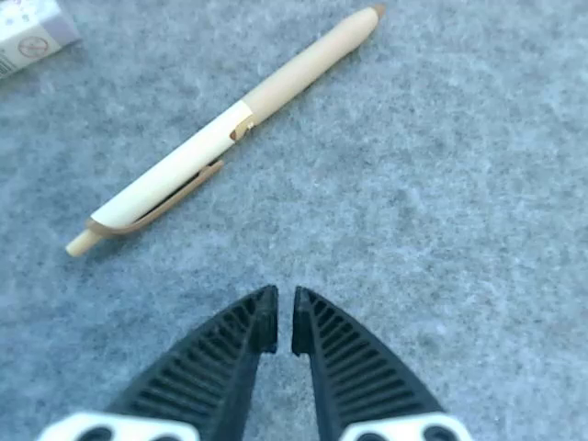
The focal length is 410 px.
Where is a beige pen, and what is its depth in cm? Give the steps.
Pixel: (220, 139)
Opposite edges: (72, 256), (382, 16)
Size in the image = sqrt((382 - 72)^2 + (256 - 16)^2) = 392 px
Real size: about 14.2 cm
Distance = focal length * real size / size in the image = 410 * 14.2 / 392 = 14.9 cm
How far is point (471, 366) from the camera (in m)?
0.135
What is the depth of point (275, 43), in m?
0.161
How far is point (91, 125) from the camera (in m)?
0.154
